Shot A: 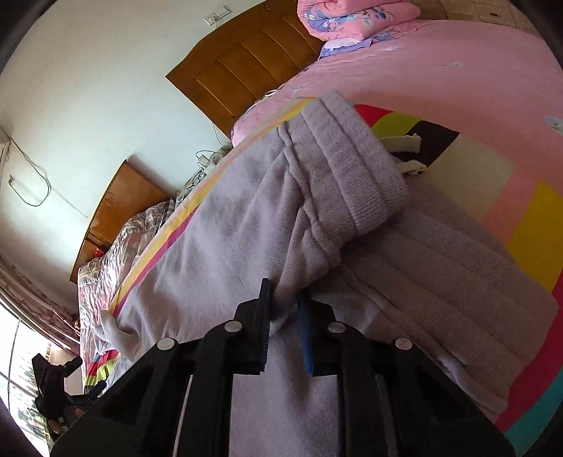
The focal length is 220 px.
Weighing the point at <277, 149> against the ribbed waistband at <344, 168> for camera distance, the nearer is the ribbed waistband at <344, 168>.
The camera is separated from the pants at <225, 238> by 17.7 cm.
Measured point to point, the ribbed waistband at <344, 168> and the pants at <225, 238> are 11.0 cm apart.
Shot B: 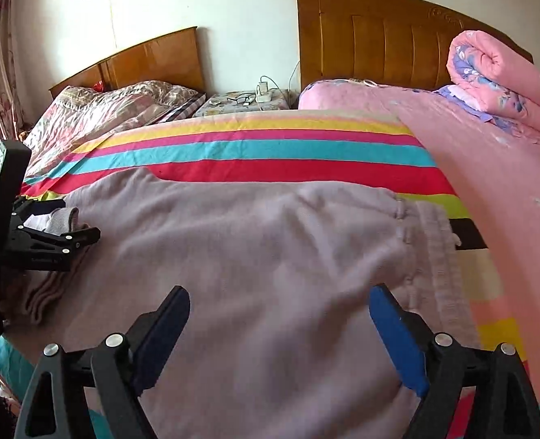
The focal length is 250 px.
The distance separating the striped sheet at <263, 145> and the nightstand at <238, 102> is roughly 103.3 cm.
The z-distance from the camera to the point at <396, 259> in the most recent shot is 16.1 cm.
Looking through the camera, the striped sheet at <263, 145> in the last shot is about 37.0 cm away.
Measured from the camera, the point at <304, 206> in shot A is 12.5 cm away.
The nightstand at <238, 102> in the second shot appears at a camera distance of 124.7 cm.
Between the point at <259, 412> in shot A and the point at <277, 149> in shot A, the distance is 19.6 cm.
